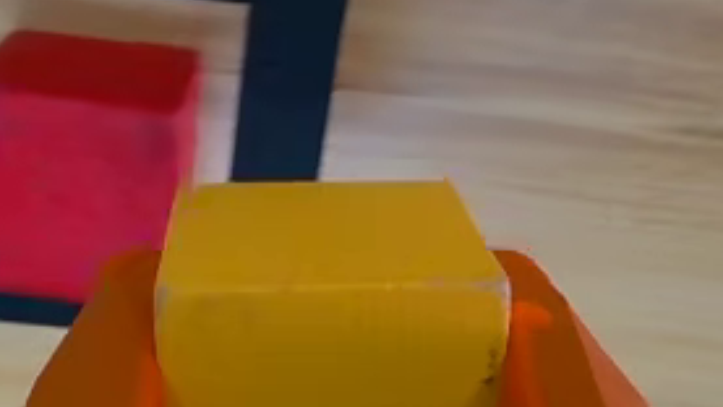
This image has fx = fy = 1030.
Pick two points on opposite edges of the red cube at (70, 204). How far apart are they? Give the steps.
Physical size ≈ 5.3 cm
Endpoints: (65, 298), (81, 38)
Apparent size = √((81 − 65)² + (298 − 38)²) = 260 px
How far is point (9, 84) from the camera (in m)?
0.180
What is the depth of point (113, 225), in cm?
18.6
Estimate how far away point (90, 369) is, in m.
0.116
